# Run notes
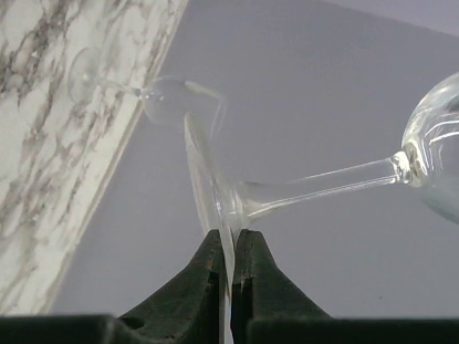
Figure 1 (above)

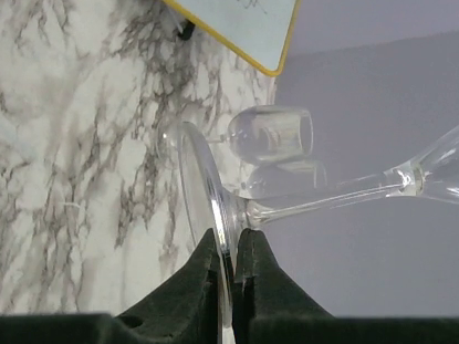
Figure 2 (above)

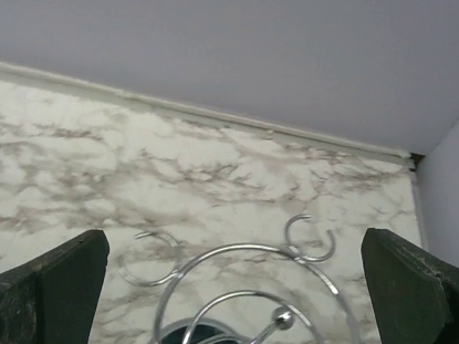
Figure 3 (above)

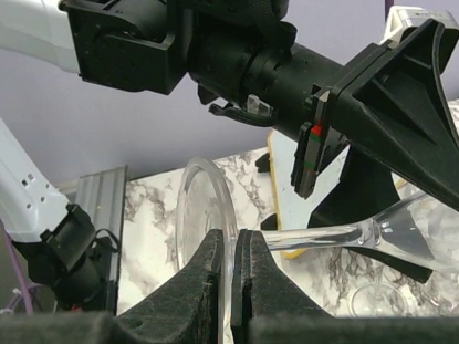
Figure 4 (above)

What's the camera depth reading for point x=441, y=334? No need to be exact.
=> 33 mm
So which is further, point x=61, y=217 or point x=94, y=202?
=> point x=94, y=202
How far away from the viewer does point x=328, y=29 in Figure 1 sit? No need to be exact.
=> 888 mm
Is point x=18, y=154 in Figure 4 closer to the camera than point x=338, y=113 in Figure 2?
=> yep
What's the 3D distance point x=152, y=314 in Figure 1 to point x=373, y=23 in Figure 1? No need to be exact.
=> 935 mm
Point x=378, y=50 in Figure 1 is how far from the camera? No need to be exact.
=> 869 mm
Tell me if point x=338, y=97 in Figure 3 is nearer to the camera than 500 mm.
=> nope
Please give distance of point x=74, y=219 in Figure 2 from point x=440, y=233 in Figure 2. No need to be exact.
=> 557 mm
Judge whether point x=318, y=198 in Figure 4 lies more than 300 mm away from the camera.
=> yep
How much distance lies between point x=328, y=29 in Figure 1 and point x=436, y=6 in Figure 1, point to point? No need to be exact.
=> 210 mm
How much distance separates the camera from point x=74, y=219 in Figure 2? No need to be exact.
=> 409 mm
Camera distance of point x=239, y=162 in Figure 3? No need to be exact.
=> 701 mm
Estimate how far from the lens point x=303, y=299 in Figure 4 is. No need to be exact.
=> 85 mm
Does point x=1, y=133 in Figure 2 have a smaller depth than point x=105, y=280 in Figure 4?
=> yep
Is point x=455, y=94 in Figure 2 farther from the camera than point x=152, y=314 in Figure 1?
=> yep
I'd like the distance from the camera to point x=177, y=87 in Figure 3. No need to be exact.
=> 734 mm
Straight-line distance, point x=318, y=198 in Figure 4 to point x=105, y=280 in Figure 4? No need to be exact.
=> 322 mm
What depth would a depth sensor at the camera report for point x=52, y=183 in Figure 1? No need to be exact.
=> 559 mm
